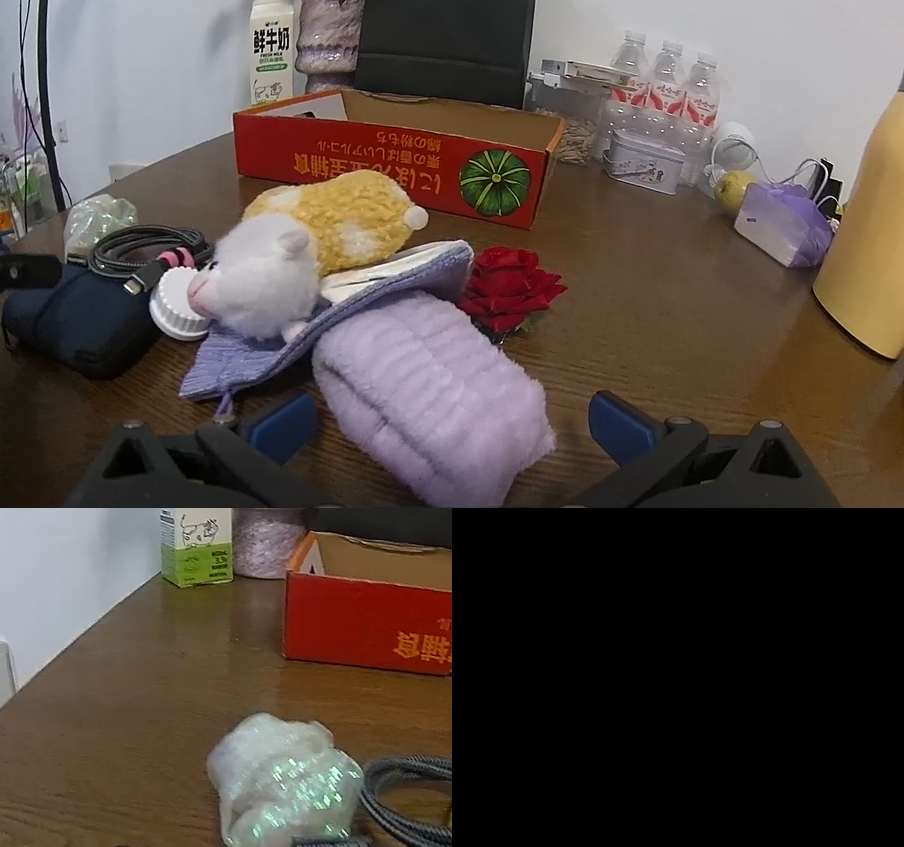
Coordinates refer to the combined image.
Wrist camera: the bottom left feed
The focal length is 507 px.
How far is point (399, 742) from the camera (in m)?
0.304
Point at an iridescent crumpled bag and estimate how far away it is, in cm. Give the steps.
Location: (282, 782)
Edges: (218, 798), (359, 767)
Apparent size = √((359 - 218)² + (798 - 767)²) = 144 px
True size ≈ 5.8 cm
Distance = focal length × true size / apparent size = 507 × 5.8 / 144 = 20.4 cm
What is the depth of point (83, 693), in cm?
33.6
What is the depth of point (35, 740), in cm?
28.2
